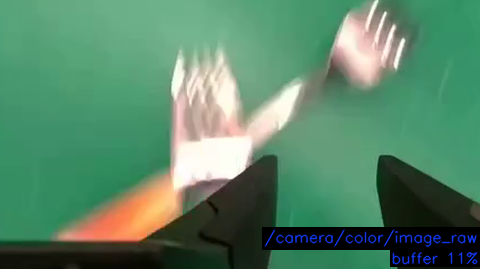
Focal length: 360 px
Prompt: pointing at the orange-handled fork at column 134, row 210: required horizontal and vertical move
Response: Left 7.6cm and down 3.6cm.

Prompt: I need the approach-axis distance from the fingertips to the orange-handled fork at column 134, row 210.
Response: 2.9cm.

